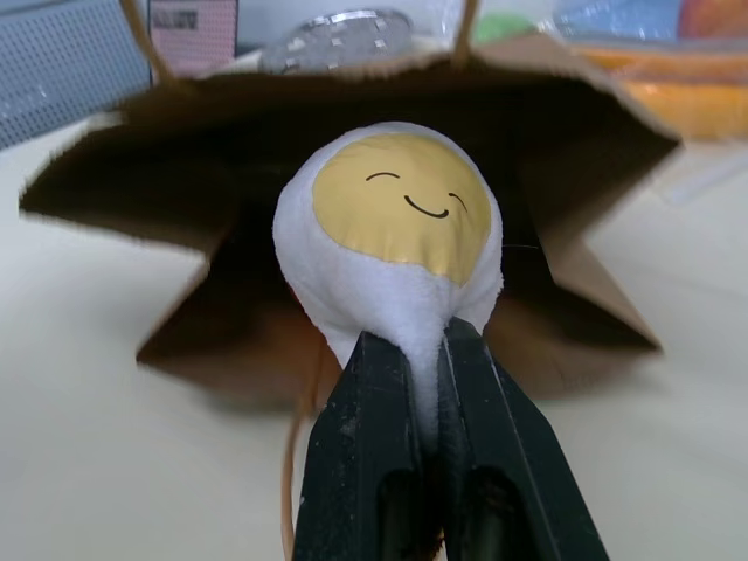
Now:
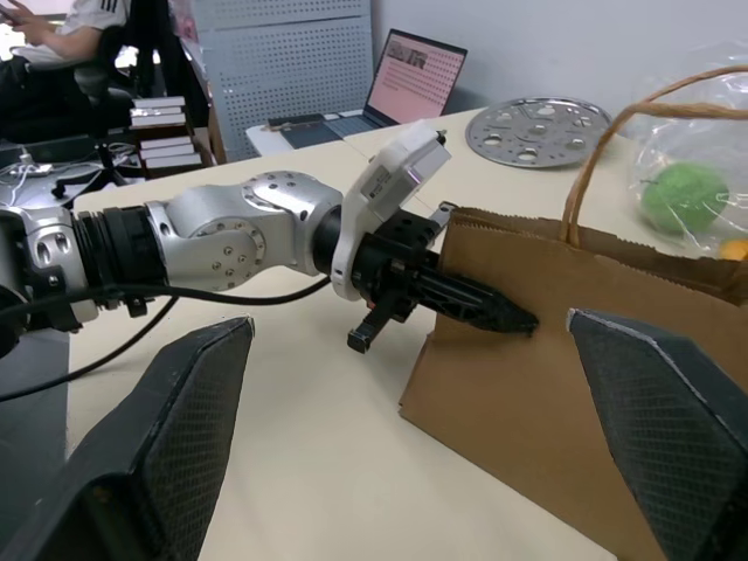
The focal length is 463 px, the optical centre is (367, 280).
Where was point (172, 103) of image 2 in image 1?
out of view
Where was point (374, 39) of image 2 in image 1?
[136, 17]
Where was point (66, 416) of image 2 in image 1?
out of view
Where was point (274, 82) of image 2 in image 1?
[23, 90]
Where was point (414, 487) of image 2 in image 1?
hidden
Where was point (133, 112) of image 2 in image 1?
out of view
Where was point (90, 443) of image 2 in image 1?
on the gripper
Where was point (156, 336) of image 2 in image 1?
out of view
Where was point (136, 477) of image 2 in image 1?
on the gripper
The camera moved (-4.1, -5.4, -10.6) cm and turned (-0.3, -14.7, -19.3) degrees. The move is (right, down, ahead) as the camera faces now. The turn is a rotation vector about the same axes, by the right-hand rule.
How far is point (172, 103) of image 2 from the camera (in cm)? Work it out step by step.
Same point in image 1: out of view, so can't triangulate
Depth by eye ≈ 123.9 cm
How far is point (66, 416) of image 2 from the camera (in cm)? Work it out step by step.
Same point in image 1: out of view, so can't triangulate
Depth by eye ≈ 32.7 cm
